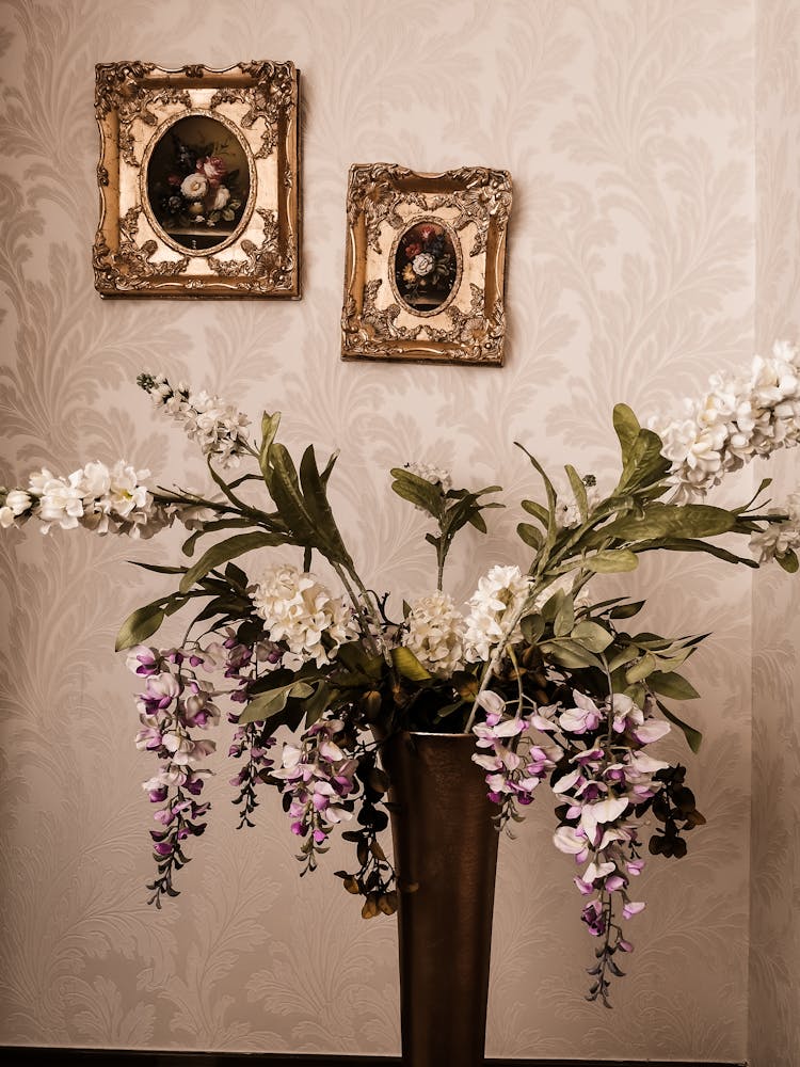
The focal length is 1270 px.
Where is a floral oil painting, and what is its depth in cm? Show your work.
Position in the image: (425, 264)
Edge pixels: (420, 362), (429, 174)
Size in pixels = √((429 − 420)² + (362 − 174)²) = 188 px
Real size ≈ 30.9 cm
Depth = focal length × real size / size in pixels = 1270 × 30.9 / 188 = 208.7 cm
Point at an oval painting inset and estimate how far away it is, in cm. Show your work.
Position in the image: (198, 182)
Edge pixels: (197, 114), (200, 253)
Size in pixels = √((200 − 197)² + (253 − 114)²) = 139 px
Real size ≈ 23.0 cm
Depth = focal length × real size / size in pixels = 1270 × 23.0 / 139 = 210.1 cm
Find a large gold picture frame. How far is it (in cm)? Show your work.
Position in the image: (197, 180)
Edge pixels: (197, 65), (200, 296)
Size in pixels = √((200 − 197)² + (296 − 65)²) = 231 px
Real size ≈ 38.0 cm
Depth = focal length × real size / size in pixels = 1270 × 38.0 / 231 = 208.9 cm
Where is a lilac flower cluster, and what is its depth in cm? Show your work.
Position in the image: (586, 794)
Edge pixels: (556, 704), (620, 973)
Size in pixels = √((620 − 556)² + (973 − 704)²) = 277 px
Real size ≈ 32.9 cm
Depth = focal length × real size / size in pixels = 1270 × 32.9 / 277 = 150.8 cm
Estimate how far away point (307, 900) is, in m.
2.080
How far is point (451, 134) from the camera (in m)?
2.099
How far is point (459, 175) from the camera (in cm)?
206.9
